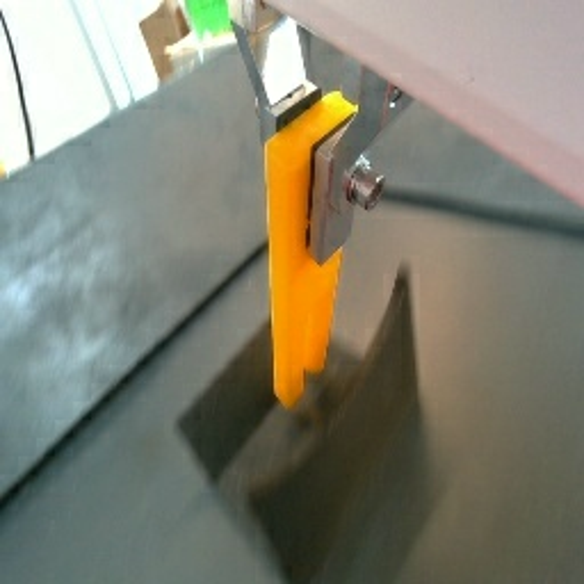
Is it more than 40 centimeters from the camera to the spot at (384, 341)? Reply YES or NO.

NO.

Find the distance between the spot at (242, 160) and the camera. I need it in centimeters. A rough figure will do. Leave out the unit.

44

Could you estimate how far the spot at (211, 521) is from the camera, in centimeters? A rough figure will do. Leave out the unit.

22

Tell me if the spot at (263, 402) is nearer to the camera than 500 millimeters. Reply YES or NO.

YES.

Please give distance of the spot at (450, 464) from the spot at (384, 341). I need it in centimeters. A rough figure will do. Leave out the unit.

7

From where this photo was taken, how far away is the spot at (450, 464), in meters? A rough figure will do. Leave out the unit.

0.20

